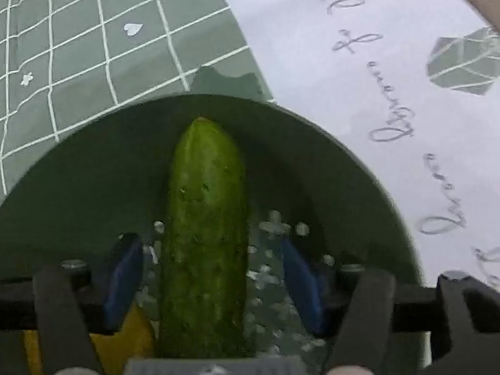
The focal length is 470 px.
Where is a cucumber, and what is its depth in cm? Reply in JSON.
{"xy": [202, 264], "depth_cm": 18.7}
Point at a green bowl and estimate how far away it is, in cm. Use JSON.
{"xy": [98, 186], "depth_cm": 22.8}
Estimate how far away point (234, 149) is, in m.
0.200
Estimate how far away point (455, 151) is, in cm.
22.9
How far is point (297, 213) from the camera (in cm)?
22.5
